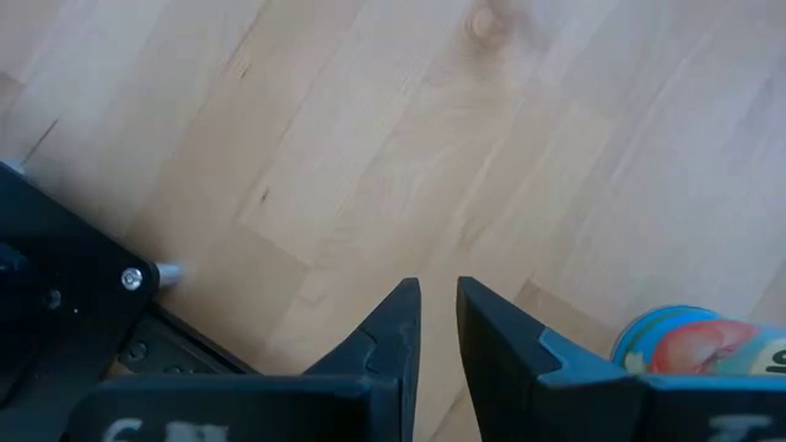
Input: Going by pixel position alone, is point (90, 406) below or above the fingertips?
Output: below
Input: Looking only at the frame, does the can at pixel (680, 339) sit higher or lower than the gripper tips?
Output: lower
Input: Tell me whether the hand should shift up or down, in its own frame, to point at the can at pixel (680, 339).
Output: down
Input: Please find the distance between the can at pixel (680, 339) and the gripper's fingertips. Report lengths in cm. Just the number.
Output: 11.6
